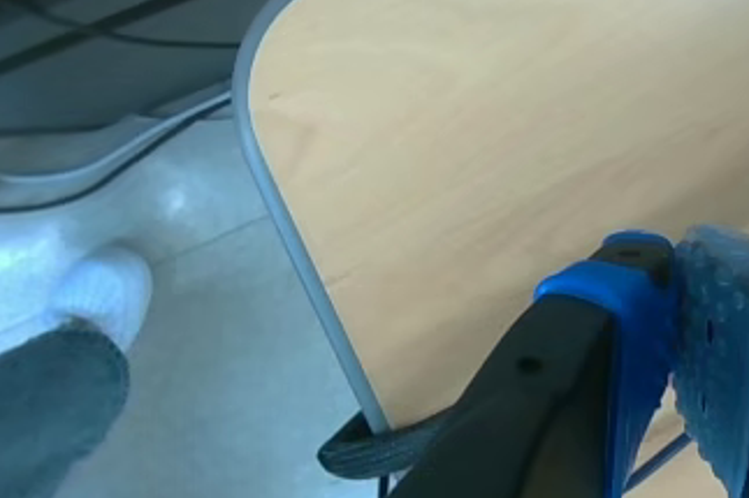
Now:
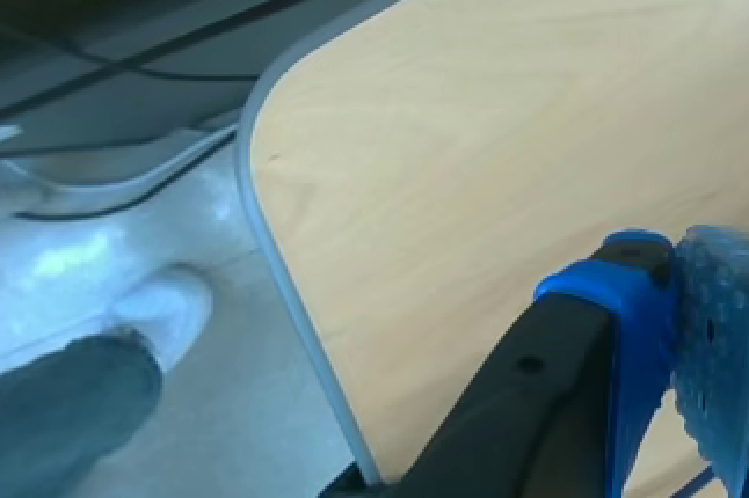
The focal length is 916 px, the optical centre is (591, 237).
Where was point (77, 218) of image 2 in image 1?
[24, 210]
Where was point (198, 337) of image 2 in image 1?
[154, 329]
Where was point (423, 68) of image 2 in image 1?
[426, 3]
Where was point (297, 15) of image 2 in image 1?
out of view
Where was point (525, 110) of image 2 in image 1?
[530, 45]
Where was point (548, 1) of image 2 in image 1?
out of view
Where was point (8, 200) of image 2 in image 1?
out of view
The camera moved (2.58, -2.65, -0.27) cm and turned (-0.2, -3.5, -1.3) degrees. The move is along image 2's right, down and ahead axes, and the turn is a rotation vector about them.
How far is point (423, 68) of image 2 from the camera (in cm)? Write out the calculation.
In image 1: (426, 3)
Lens distortion: small
With the camera's turn undone = (426, 3) rotated by (0.2, 3.5, 1.3) degrees = (488, -1)
Disparity in y = -1 - 68 = -69 px
Pixels from centre = -1 - 237 = -238 px
Depth = (focal length * move down - pixels from centre * move ahead) / disparity = (916 * (-2.65) - (-238) * (-0.27)) / (-69) = (-2427.4 - 64.26) / (-69) = -2491.66 / (-69) = 36.1 cm
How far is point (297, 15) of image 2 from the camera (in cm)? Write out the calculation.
In image 1: out of view, so can't triangulate
Depth by eye: about 61.7 cm
